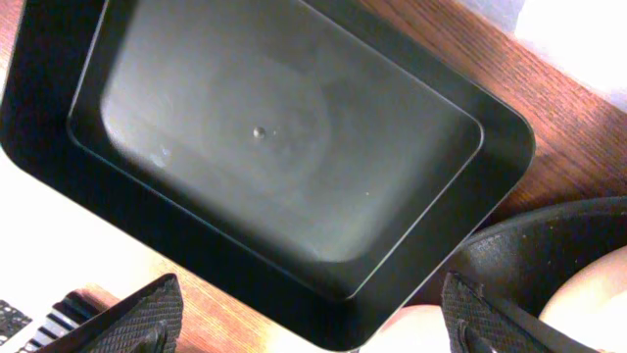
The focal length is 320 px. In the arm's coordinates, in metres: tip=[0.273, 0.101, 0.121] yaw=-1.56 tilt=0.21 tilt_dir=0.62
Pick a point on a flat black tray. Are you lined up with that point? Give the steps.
Flat black tray: at (274, 147)
Spot straight below the gripper: (337, 173)
Offset right in the image ≈ -0.044 m
Offset up in the image ≈ 0.016 m
Image right, in the arm's axes = (cos(yaw), sin(yaw)) = (cos(-1.56), sin(-1.56)) = (0.011, -1.000)
Image up, in the arm's axes = (-sin(yaw), cos(yaw)) = (1.000, 0.011)
Move = offset right × image right + offset up × image up = -0.044 × (0.011, -1.000) + 0.016 × (1.000, 0.011) = (0.016, 0.044) m
Goal = tip + move = (0.273, 0.101) + (0.016, 0.044) = (0.289, 0.145) m
Distance to move = √(0.016² + 0.044²) = 0.047 m
Lined up (within 0.02 m)? 0.047 ≥ 0.02, so no
